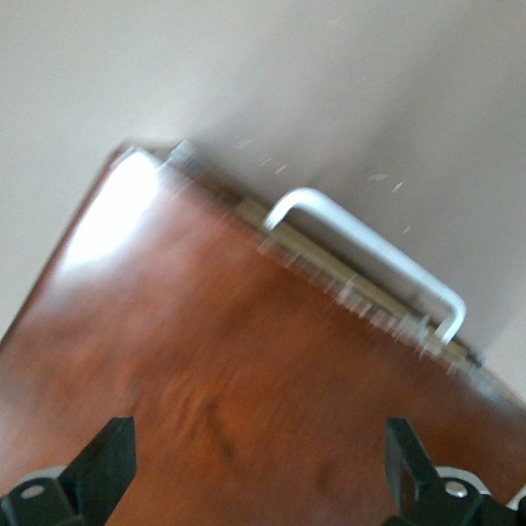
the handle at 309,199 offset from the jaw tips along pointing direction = 278 millimetres.
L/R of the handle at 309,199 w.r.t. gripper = Right.
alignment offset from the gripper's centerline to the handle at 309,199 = 32 millimetres to the right and 107 millimetres up.
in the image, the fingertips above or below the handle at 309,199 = Below.
